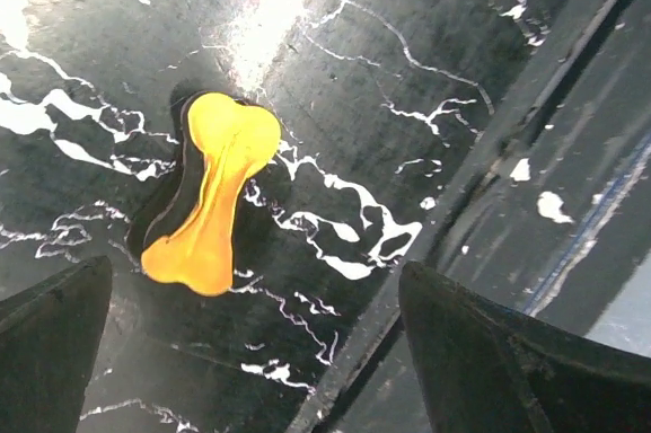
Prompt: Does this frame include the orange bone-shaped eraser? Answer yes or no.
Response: yes

